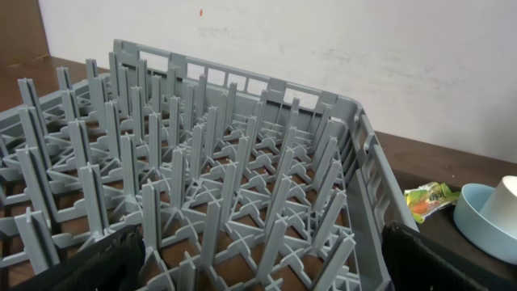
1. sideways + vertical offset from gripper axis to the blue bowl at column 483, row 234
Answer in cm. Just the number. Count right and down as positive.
[29.9, 18.6]
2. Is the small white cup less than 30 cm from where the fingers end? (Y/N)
N
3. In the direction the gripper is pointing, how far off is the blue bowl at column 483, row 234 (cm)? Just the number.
19.0
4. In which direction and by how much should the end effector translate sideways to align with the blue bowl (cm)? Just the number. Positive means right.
29.9
